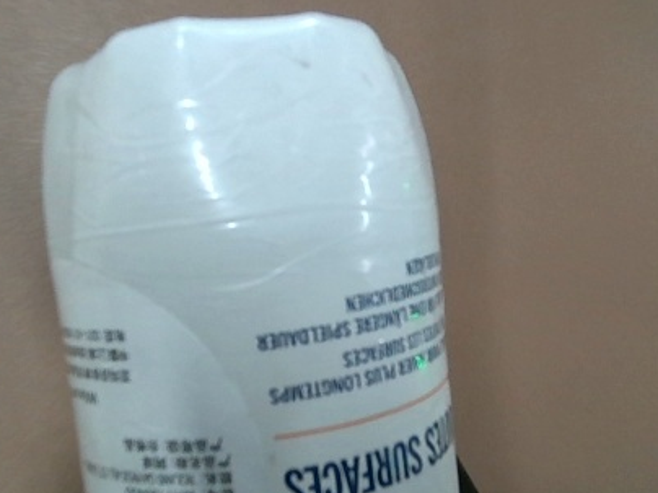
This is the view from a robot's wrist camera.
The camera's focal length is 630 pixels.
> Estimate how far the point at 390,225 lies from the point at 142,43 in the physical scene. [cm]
~5.4 cm
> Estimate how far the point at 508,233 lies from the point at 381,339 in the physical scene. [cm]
~10.1 cm
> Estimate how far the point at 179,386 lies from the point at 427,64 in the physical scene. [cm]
~12.9 cm
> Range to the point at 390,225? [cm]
I'd say 11.7 cm.
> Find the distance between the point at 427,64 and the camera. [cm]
Looks like 19.3 cm.
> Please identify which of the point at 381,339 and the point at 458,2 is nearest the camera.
the point at 381,339
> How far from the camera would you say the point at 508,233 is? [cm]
About 20.0 cm.
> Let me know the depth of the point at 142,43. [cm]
The point at 142,43 sits about 11.1 cm away.
